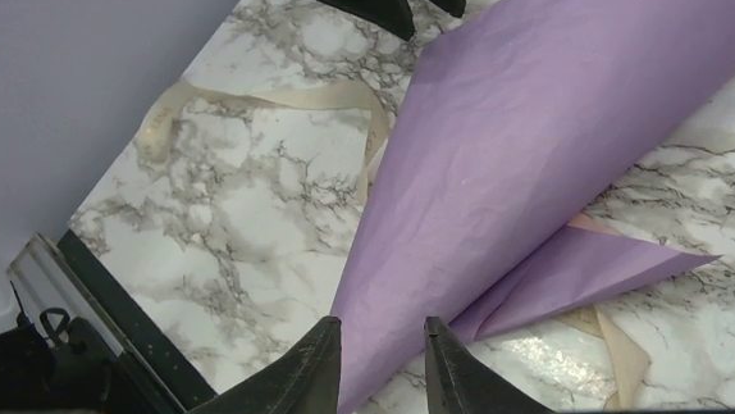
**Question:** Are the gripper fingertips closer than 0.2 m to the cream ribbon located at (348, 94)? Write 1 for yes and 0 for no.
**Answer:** 0

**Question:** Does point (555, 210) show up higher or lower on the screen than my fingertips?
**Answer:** higher

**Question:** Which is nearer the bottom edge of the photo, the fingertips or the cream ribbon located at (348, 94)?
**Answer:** the fingertips

